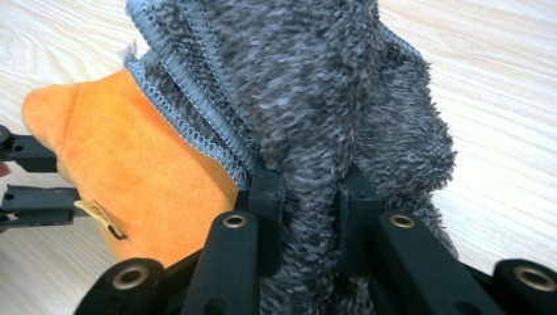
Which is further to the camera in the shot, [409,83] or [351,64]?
[409,83]

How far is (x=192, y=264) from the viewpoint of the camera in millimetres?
68

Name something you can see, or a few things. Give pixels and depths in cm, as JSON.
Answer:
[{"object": "grey cloth", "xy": [314, 84], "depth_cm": 8.0}]

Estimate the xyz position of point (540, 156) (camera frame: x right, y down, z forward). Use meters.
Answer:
(0.176, 0.000, 0.190)

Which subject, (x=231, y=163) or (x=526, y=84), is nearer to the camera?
(x=231, y=163)

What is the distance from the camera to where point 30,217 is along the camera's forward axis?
0.121 metres

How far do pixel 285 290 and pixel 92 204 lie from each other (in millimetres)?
95

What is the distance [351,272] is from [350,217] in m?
0.017

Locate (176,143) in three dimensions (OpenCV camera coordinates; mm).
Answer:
(-38, -5, 107)

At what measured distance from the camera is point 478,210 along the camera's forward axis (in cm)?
17.9

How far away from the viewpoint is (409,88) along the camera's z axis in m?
0.137

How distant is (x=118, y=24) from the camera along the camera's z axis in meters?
0.287

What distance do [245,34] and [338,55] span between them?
1.06 inches

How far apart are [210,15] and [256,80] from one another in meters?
0.023

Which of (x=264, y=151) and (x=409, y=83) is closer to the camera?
(x=264, y=151)

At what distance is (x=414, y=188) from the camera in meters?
0.114

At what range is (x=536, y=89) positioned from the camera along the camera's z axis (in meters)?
0.211

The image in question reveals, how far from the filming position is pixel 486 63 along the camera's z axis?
22.5cm
